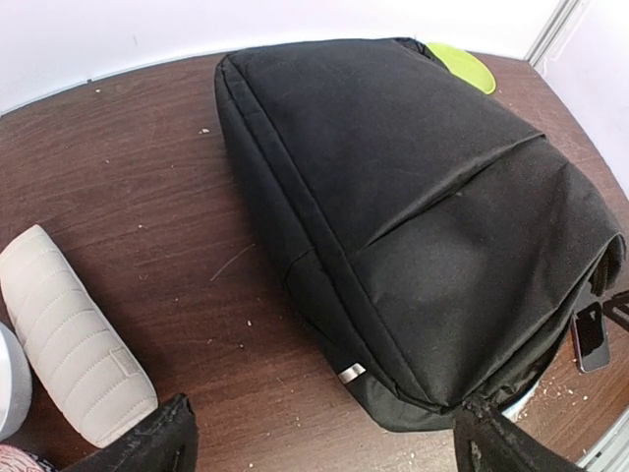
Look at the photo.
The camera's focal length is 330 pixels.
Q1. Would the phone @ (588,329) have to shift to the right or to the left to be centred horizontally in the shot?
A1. Left

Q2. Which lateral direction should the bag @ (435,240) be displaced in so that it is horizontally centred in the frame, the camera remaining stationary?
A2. Left

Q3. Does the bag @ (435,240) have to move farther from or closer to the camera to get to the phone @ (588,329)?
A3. Farther

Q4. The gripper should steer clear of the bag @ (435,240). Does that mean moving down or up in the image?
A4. Down

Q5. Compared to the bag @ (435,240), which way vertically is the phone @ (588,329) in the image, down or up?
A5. Down

